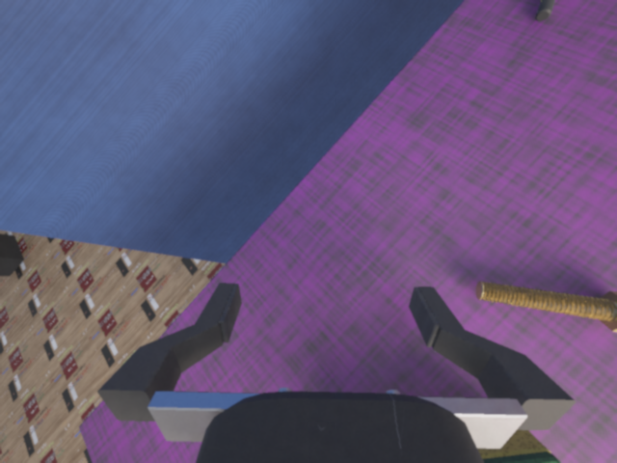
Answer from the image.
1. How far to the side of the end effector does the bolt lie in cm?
right by 12.7
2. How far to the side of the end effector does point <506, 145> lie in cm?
right by 13.0
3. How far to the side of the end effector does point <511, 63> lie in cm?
right by 14.2
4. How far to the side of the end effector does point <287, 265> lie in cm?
left by 2.8
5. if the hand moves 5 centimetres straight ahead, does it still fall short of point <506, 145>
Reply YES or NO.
YES
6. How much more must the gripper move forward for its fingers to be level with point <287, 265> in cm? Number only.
5.2
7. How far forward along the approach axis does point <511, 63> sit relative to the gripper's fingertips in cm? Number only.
11.5
